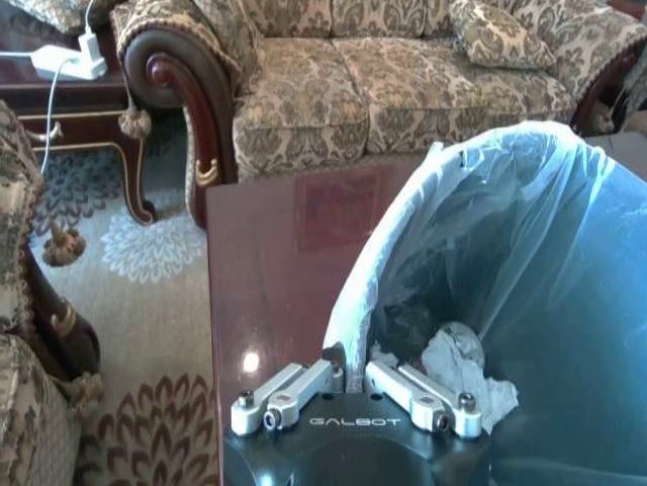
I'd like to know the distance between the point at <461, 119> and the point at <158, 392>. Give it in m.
1.39
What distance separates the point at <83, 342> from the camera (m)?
0.94
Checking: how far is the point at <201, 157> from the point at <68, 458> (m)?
0.78
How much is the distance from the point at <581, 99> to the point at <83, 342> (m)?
2.14
